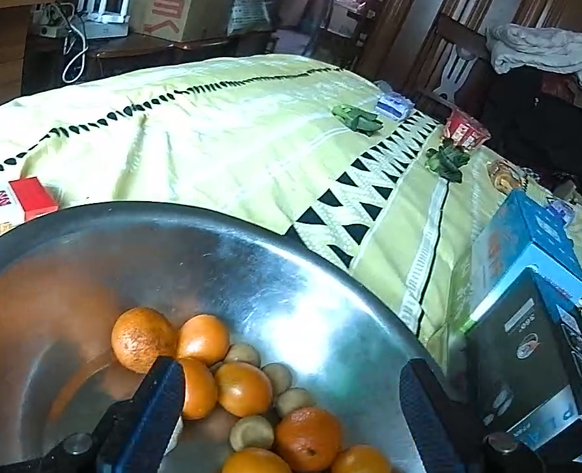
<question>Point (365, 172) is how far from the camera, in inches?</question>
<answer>25.6</answer>
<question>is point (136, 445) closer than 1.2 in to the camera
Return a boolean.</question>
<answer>False</answer>
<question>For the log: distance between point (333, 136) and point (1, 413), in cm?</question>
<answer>67.7</answer>
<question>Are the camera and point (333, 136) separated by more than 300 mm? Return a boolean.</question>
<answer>True</answer>
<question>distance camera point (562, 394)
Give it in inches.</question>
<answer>7.1</answer>
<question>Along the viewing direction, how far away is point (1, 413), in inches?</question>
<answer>5.5</answer>
